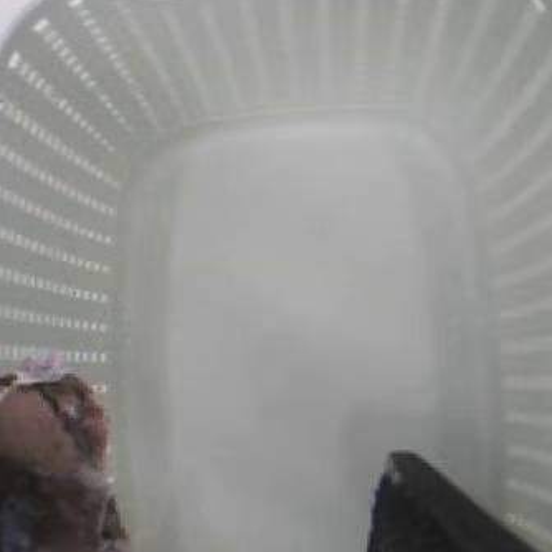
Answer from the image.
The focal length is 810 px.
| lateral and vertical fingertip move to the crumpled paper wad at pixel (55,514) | Left: 0.7 inches, down: 0.2 inches. |
